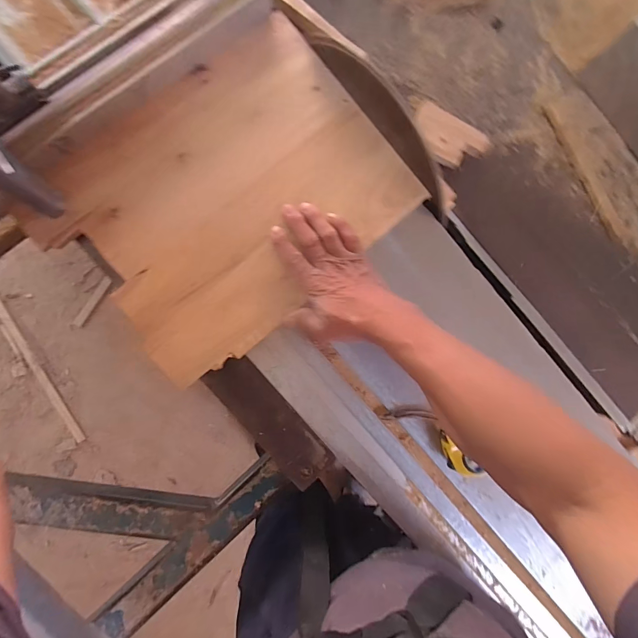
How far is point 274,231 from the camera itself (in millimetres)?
423

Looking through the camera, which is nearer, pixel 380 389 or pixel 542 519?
pixel 542 519

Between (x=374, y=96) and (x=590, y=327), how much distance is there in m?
0.437

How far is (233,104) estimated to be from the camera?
42.6 cm

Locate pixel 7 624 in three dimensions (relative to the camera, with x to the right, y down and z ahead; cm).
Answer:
(-16.0, 15.8, 19.1)

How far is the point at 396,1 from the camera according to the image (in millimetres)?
480

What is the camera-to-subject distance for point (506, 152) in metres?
0.491

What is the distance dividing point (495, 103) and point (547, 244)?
0.209m

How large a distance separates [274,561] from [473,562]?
0.944 ft

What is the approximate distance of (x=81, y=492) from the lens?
0.462m

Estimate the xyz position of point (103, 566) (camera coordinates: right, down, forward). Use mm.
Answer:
(-746, 855, 1273)

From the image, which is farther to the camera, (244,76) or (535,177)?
(535,177)

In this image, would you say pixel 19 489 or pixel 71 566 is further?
pixel 71 566

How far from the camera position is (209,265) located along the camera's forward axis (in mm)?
426

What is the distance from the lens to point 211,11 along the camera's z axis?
1.298 ft

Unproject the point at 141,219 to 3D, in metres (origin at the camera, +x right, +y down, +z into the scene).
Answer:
(-0.206, -0.116, 0.421)

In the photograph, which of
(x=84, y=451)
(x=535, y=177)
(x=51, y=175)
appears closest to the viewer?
(x=51, y=175)

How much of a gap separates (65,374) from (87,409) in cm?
14.0

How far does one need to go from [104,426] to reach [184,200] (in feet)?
3.642

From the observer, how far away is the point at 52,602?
0.447 m

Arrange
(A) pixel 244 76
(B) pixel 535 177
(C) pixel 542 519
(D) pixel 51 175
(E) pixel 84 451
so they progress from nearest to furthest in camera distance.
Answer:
1. (C) pixel 542 519
2. (D) pixel 51 175
3. (A) pixel 244 76
4. (B) pixel 535 177
5. (E) pixel 84 451

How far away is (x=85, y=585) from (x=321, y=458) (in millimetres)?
1337

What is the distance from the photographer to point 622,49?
1.452 ft
